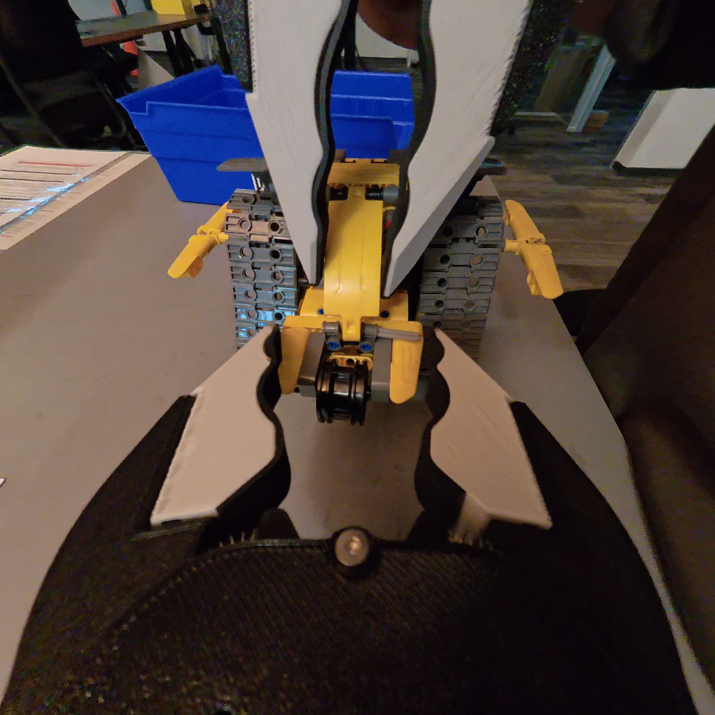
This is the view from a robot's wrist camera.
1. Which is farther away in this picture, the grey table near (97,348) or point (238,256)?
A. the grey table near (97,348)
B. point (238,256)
A.
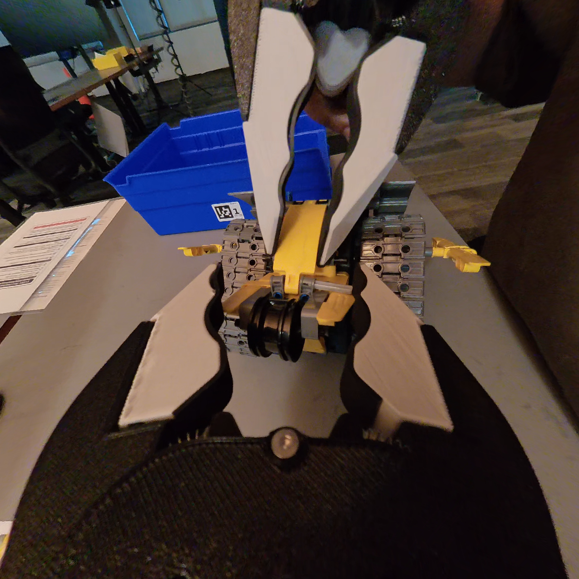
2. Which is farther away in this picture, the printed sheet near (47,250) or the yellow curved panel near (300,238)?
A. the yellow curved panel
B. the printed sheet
B.
